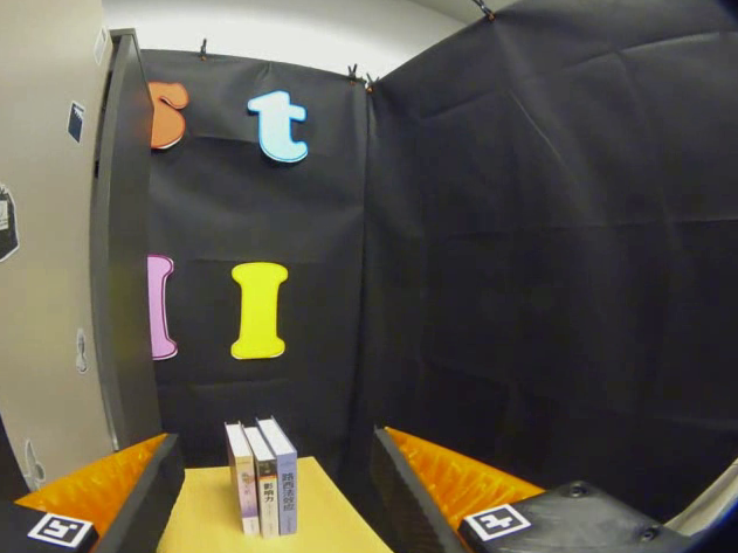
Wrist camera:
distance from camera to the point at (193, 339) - 88.3 cm
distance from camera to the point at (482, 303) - 76.8 cm
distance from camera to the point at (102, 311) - 31.6 cm
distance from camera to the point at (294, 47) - 106.3 cm
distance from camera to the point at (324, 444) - 109.2 cm
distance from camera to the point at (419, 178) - 94.5 cm
